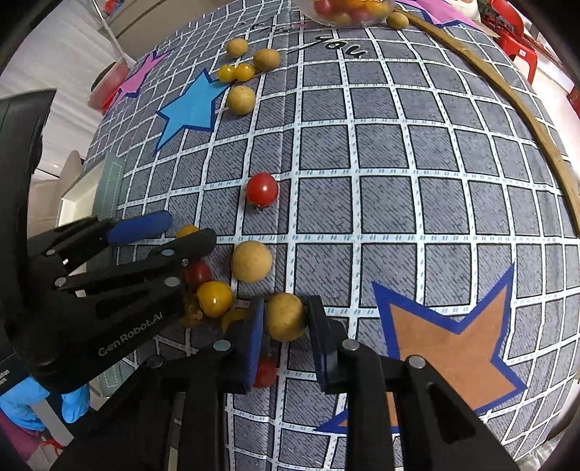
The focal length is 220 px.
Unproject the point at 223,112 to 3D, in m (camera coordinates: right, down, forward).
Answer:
(-0.058, -0.128, 0.179)

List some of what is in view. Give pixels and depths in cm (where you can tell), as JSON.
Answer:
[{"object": "wooden hoop", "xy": [532, 121]}, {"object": "red tomato", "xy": [262, 190], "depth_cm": 13.3}, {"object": "tan longan", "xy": [286, 316], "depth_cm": 10.9}]

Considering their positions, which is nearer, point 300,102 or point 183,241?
point 183,241

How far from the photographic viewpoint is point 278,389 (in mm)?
125

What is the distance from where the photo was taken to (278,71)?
169mm

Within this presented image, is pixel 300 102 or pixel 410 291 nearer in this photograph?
pixel 410 291

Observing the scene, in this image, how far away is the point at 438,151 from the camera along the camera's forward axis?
0.116 meters

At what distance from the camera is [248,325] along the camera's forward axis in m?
0.090

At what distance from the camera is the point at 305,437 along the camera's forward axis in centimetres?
11.1

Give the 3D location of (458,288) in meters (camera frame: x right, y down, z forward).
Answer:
(0.104, 0.025, 0.102)

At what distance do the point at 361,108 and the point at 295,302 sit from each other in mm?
145

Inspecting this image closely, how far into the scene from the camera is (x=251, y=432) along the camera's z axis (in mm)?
123

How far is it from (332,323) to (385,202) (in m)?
0.079

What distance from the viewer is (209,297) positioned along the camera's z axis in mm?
128

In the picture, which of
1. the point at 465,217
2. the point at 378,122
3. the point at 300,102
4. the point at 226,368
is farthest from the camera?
the point at 300,102

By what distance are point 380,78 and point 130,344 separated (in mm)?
240

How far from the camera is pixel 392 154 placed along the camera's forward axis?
0.415 ft

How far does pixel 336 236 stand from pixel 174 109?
0.799 feet
